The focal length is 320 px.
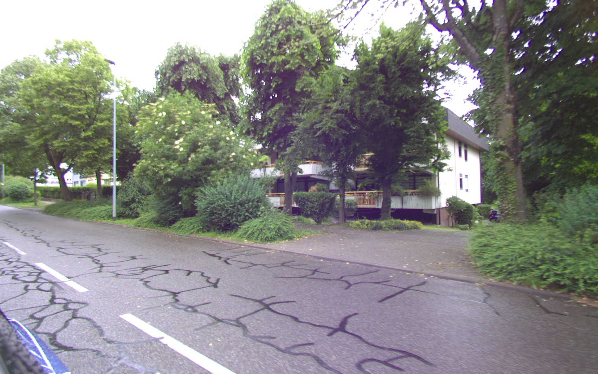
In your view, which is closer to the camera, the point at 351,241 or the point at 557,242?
the point at 557,242

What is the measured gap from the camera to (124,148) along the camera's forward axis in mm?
23828

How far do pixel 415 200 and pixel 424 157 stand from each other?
24.3 feet

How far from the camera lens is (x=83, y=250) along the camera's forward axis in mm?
8441

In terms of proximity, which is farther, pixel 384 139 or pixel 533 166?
pixel 533 166

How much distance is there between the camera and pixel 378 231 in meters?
13.0

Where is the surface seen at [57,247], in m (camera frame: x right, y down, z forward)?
(-6.58, 1.60, 8.76)

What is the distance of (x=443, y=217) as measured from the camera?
80.3 feet

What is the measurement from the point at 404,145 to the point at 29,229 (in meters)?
16.1

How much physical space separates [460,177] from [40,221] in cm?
3054

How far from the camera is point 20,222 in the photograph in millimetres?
17137

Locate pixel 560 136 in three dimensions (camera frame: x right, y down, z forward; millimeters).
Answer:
(7364, -1387, 9209)

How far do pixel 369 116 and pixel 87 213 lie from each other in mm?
17333

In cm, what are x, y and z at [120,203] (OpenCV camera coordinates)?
(-1014, 90, 1834)

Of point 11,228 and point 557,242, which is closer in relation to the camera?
point 557,242

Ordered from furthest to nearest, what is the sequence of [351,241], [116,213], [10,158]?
[10,158] > [116,213] > [351,241]

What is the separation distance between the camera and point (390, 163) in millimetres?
15304

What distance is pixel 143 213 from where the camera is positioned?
18.0 meters

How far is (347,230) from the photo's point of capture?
517 inches

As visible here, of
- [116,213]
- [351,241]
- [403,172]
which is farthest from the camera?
[116,213]

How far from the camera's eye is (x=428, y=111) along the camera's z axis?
13650mm

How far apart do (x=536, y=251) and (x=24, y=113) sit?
94.6ft

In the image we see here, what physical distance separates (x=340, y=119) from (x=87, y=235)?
10564 mm
